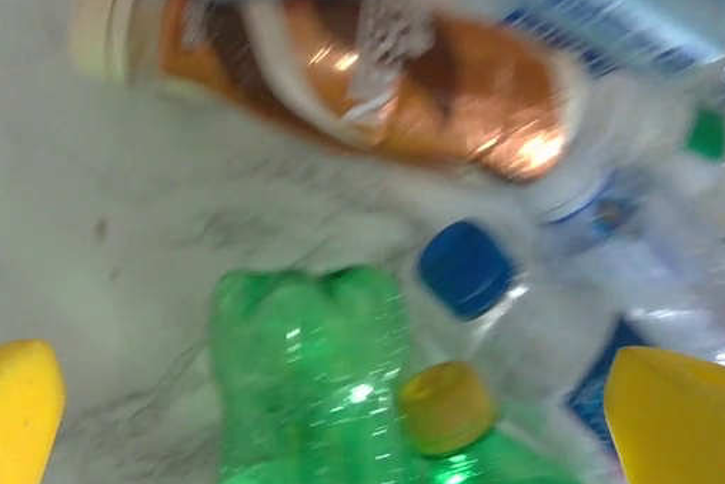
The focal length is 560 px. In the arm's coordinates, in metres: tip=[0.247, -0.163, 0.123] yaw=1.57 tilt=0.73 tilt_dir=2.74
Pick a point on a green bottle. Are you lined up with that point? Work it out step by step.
Green bottle: pixel (301, 416)
Going straight down, the gripper lands at: (261, 339)
Offset right in the image ≈ 0.011 m
Offset up in the image ≈ -0.021 m
Image right, in the arm's axes = (cos(yaw), sin(yaw)) = (cos(1.57), sin(1.57)) = (0.001, 1.000)
Image up, in the arm's axes = (-sin(yaw), cos(yaw)) = (-1.000, 0.001)
Move = offset right × image right + offset up × image up = 0.011 × (0.001, 1.000) + (-0.021) × (-1.000, 0.001) = (0.021, 0.011) m
Goal = tip + move = (0.247, -0.163) + (0.021, 0.011) = (0.268, -0.152) m
Distance to move = √(0.021² + 0.011²) = 0.024 m
Lined up (within 0.02 m)? 0.024 ≥ 0.02, so no
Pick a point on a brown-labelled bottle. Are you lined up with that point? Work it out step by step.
Brown-labelled bottle: pixel (360, 87)
Going straight down, the gripper lands at: (261, 339)
Offset right in the image ≈ 0.028 m
Offset up in the image ≈ 0.073 m
Image right, in the arm's axes = (cos(yaw), sin(yaw)) = (cos(1.57), sin(1.57)) = (0.001, 1.000)
Image up, in the arm's axes = (-sin(yaw), cos(yaw)) = (-1.000, 0.001)
Move = offset right × image right + offset up × image up = 0.028 × (0.001, 1.000) + 0.073 × (-1.000, 0.001) = (-0.073, 0.028) m
Goal = tip + move = (0.247, -0.163) + (-0.073, 0.028) = (0.174, -0.135) m
Distance to move = √((-0.073)² + 0.028²) = 0.078 m
Lined up (within 0.02 m)? 0.078 ≥ 0.02, so no
